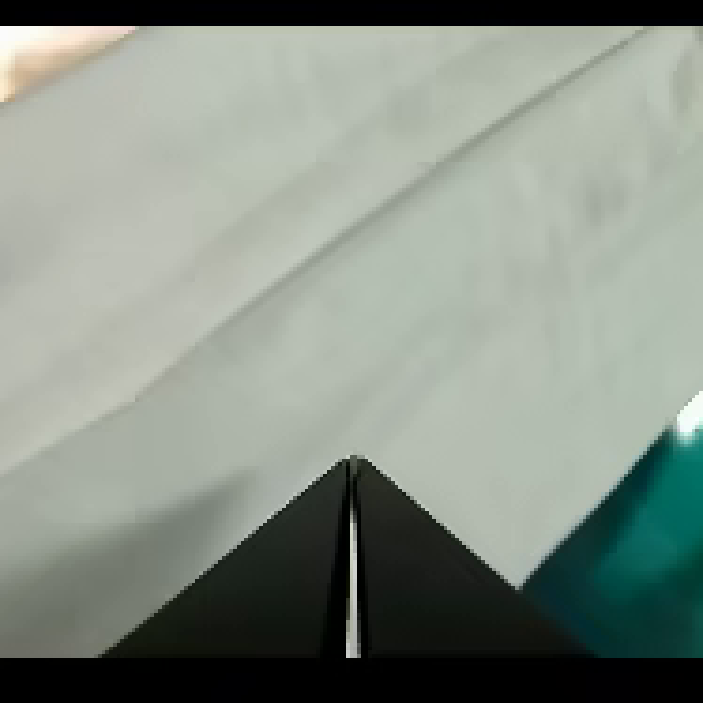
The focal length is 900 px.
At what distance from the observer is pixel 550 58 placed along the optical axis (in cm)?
31.6

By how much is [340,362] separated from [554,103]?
0.414 ft

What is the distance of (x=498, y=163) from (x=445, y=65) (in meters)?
0.037

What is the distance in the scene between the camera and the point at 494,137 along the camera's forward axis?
0.304 metres

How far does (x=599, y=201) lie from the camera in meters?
0.335

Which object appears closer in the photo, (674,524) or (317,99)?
(317,99)

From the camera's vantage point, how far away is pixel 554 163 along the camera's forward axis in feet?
1.052

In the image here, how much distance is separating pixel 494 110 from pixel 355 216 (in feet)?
0.223

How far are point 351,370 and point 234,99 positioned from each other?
86 millimetres

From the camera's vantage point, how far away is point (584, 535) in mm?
346

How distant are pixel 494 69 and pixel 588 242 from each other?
2.91 inches

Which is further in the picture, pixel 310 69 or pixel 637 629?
pixel 637 629

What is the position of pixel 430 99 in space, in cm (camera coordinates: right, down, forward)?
(2.5, -8.0, 28.8)

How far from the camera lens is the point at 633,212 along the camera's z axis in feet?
1.135

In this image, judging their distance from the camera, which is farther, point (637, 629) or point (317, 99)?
point (637, 629)

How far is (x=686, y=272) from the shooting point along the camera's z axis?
0.367 metres

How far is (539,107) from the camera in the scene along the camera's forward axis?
1.032 feet

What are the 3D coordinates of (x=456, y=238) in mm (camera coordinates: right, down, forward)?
(35, -37, 297)

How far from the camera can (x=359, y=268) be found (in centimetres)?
27.6

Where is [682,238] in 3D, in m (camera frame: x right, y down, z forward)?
(0.133, -0.045, 0.364)

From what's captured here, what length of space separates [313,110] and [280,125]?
0.013 meters
